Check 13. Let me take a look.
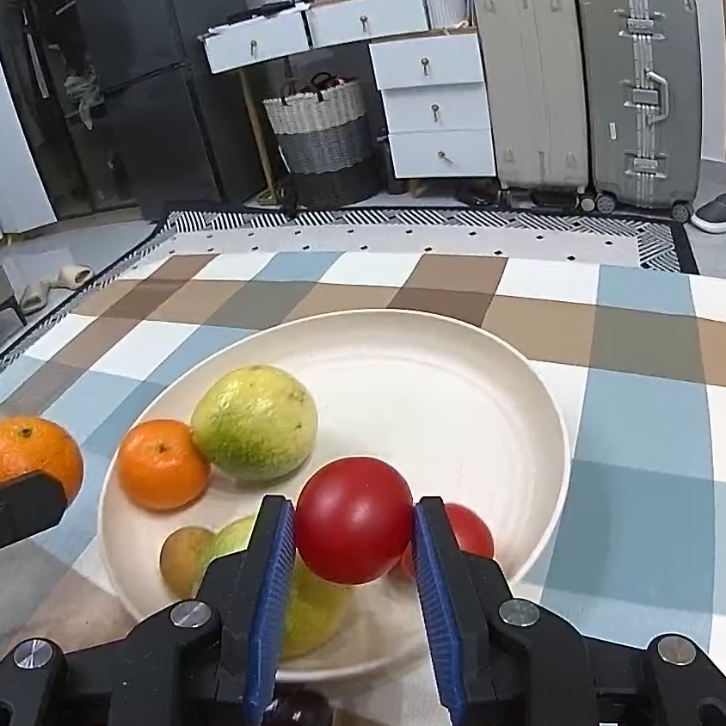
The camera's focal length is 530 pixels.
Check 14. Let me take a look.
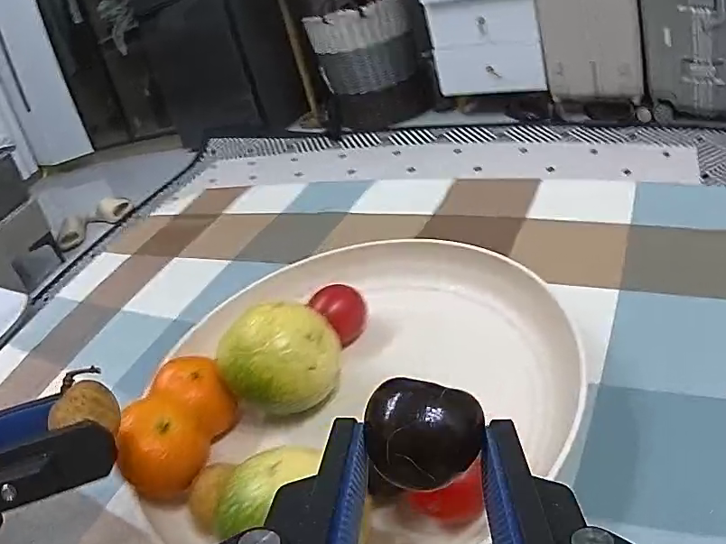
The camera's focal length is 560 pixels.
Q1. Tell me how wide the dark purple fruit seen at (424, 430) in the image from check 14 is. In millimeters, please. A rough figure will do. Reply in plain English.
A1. Around 26 mm, I'd say.

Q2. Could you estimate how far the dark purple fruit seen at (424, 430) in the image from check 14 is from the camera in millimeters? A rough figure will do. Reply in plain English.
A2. Somewhere near 114 mm.

